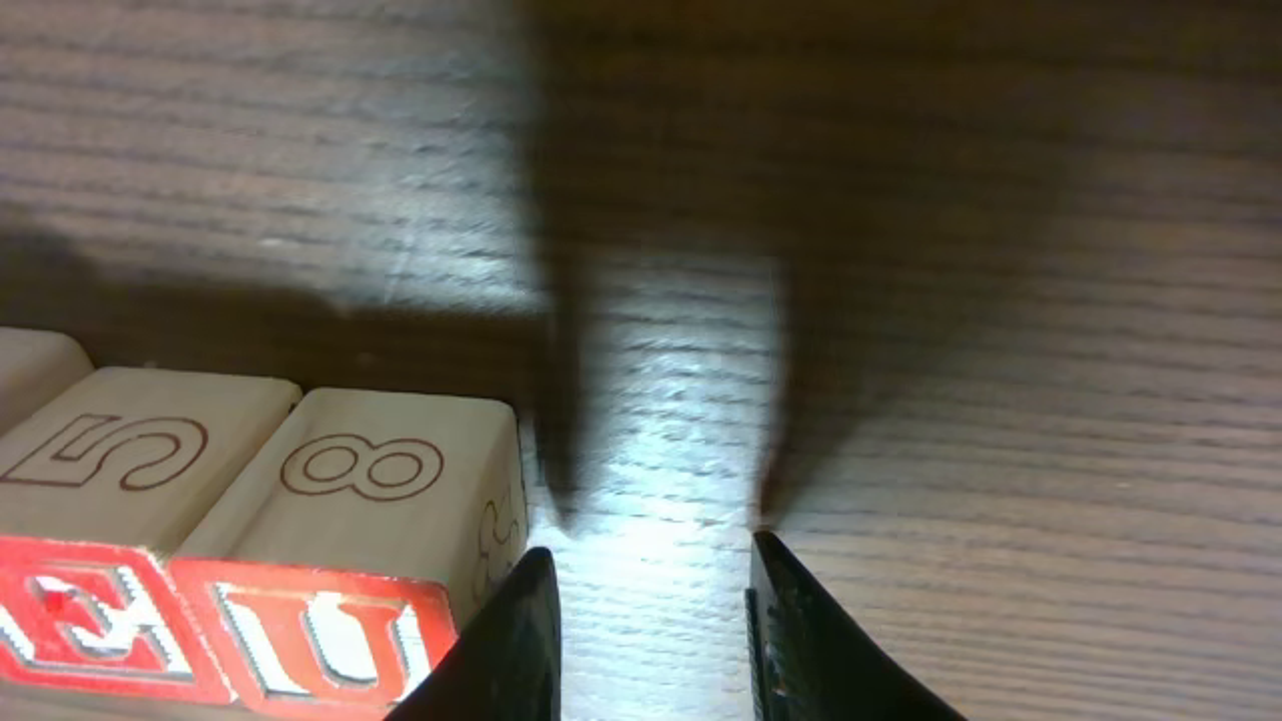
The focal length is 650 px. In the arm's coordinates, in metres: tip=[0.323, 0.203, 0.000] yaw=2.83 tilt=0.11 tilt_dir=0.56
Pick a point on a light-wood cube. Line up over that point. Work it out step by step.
Light-wood cube: pixel (47, 363)
Spot straight below the gripper: (638, 546)
Gap right in the image: about -0.077 m
Gap up in the image: about 0.035 m
Image right, in the arm's axes = (cos(yaw), sin(yaw)) = (cos(2.83), sin(2.83)) = (-0.952, 0.307)
Image up, in the arm's axes = (-sin(yaw), cos(yaw)) = (-0.307, -0.952)
Move = gap right * image right + gap up * image up = -0.077 * (-0.952, 0.307) + 0.035 * (-0.307, -0.952) = (0.063, -0.057) m
Goal = tip + move = (0.323, 0.203) + (0.063, -0.057) = (0.386, 0.146) m
Length of the move = sqrt(0.063^2 + (-0.057)^2) = 0.085 m
Lined up already (within 0.02 m)? 0.085 >= 0.02, so no
